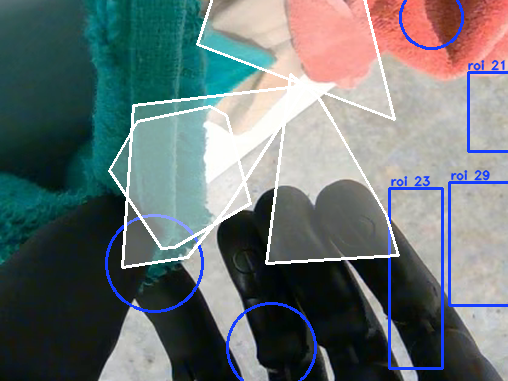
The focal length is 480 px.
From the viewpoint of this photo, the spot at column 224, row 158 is 25.0 inches away.
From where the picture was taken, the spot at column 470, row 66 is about 11.1 inches away.
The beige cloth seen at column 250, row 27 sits 13.3 inches from the camera.
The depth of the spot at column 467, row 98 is 24.4 inches.
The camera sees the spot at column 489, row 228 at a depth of 23.2 inches.
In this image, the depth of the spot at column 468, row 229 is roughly 23.4 inches.
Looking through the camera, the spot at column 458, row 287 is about 23.1 inches away.
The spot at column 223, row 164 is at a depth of 25.5 inches.
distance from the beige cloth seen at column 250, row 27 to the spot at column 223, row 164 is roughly 12.7 inches
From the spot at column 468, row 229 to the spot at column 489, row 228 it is 0.9 inches.
